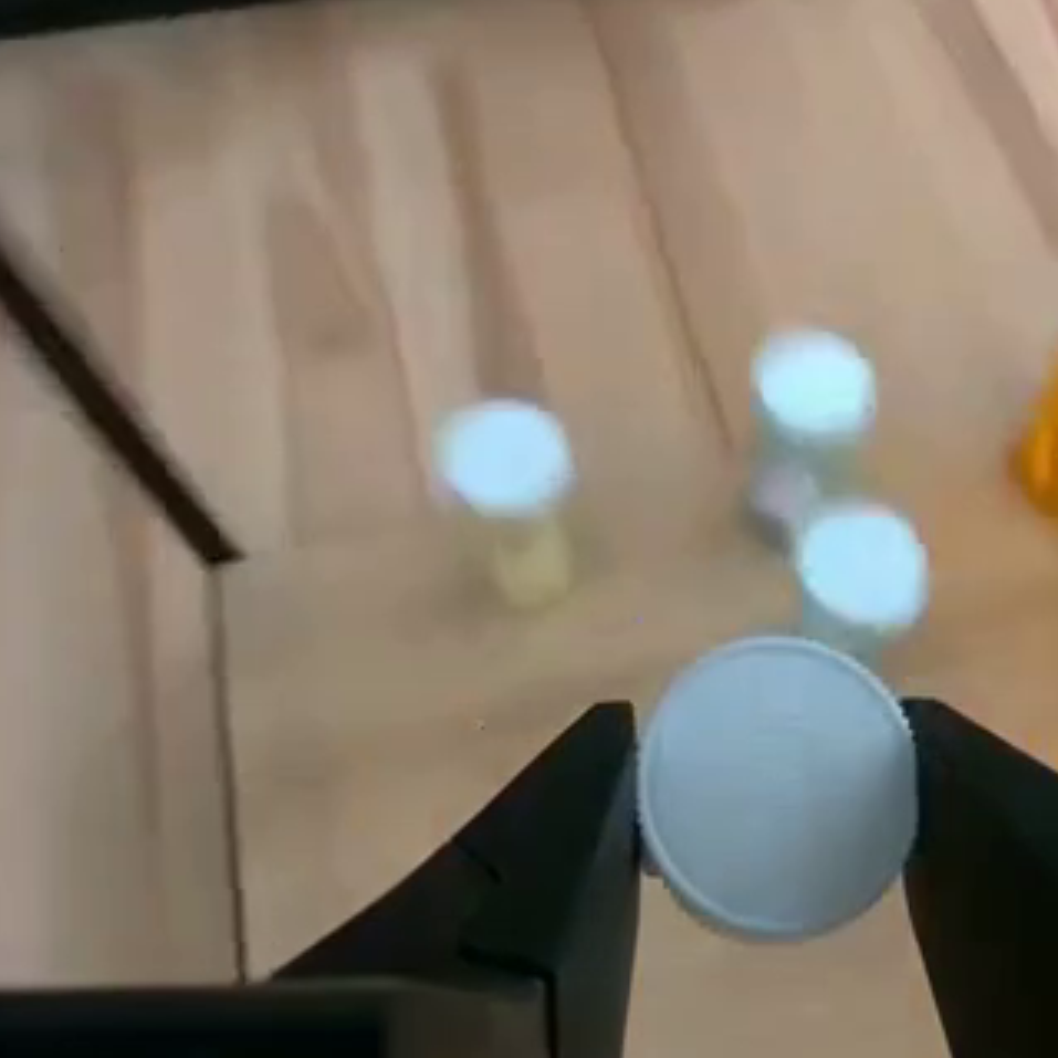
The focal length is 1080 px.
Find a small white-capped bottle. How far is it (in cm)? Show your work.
Position in the image: (810, 366)
Opposite edges: (760, 434), (863, 439)
Size in the image = √((863 − 760)² + (439 − 434)²) = 103 px
Real size ≈ 2.3 cm
Distance from the camera = focal length × real size ÷ size in the image = 1080 × 2.3 ÷ 103 = 24.1 cm
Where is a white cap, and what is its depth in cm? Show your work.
Position in the image: (774, 751)
Opposite edges: (777, 638), (777, 936)
Size in the image = 936 − 638 = 298 px
Real size ≈ 2.6 cm
Distance from the camera = focal length × real size ÷ size in the image = 1080 × 2.6 ÷ 298 = 9.4 cm
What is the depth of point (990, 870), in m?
0.082
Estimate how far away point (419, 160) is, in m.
0.412
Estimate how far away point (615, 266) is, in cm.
39.2
